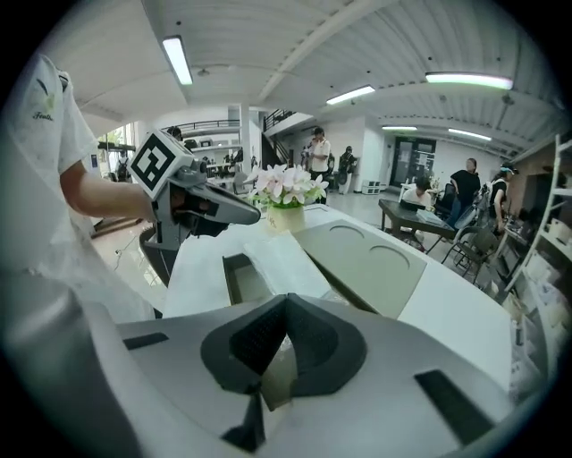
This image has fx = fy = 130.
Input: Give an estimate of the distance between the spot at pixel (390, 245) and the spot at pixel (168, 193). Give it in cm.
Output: 39 centimetres
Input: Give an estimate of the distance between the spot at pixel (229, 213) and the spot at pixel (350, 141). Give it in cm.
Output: 535 centimetres
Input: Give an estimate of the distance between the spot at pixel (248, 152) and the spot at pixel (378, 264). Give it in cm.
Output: 390 centimetres
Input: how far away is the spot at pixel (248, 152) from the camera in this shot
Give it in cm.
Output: 325 centimetres
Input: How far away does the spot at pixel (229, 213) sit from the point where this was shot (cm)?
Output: 17 centimetres
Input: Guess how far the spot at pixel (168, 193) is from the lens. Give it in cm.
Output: 12 centimetres
